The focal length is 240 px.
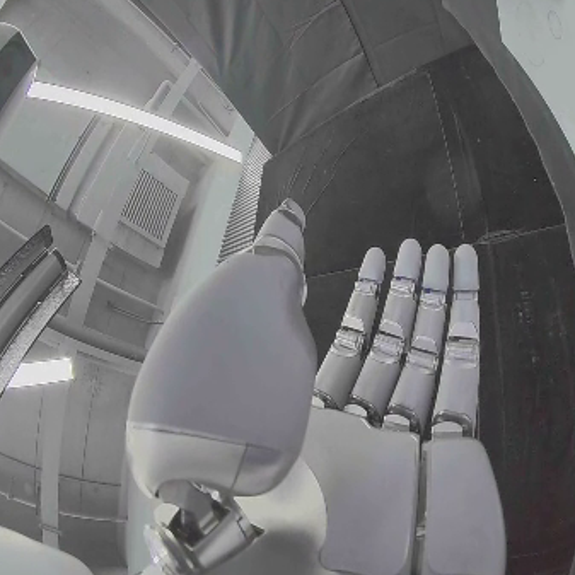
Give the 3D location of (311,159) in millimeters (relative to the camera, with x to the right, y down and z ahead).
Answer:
(120, -526, 1108)

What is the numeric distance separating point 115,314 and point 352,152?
2.148 m

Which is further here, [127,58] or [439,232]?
[127,58]

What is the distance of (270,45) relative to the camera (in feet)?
2.884

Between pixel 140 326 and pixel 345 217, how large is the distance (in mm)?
1975

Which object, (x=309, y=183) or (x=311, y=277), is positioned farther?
(x=309, y=183)

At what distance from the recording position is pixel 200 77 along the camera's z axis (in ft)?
6.546

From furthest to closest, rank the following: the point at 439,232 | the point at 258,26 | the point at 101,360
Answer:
the point at 101,360, the point at 258,26, the point at 439,232

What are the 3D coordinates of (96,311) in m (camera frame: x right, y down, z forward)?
(-1.700, 0.192, 1.659)

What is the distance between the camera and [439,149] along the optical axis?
2.143 ft

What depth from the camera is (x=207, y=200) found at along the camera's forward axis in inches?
80.75

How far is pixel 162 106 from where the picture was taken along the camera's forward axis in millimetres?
1815

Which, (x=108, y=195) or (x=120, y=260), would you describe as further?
(x=120, y=260)

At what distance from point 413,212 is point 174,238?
2.060m

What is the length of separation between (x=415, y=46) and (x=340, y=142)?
0.518 meters

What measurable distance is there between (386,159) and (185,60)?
8.408 ft

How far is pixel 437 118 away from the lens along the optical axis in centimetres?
66.6

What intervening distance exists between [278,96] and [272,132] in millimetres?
206

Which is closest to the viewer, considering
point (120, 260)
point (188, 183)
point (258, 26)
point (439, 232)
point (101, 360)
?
point (439, 232)

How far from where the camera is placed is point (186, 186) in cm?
208.9

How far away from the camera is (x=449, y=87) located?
63.6 cm

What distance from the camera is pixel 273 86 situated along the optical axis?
41.38 inches

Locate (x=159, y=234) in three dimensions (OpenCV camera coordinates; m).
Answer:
(-1.177, -0.376, 1.917)
